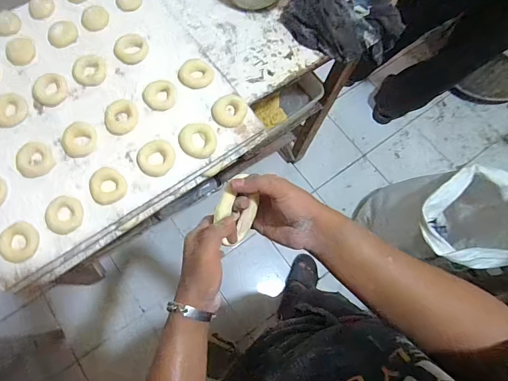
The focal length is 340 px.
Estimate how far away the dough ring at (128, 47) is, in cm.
74.6
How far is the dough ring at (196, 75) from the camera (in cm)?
70.9
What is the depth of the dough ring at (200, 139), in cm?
66.3
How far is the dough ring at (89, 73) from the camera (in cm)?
72.6
